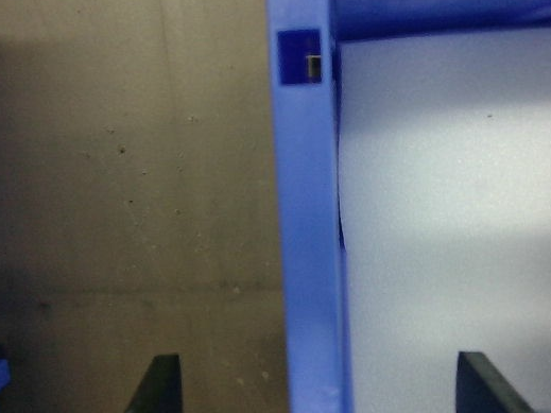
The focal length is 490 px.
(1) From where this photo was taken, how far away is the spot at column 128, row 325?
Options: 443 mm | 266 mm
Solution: 266 mm
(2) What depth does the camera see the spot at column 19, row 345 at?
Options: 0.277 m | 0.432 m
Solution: 0.277 m
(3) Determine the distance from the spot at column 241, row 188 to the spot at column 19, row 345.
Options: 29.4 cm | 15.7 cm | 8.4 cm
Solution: 15.7 cm
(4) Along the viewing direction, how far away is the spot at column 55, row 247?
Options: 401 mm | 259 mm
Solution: 259 mm
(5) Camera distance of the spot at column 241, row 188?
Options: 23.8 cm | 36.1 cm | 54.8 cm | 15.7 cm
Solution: 23.8 cm
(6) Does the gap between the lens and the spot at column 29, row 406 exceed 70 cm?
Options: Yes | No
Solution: No
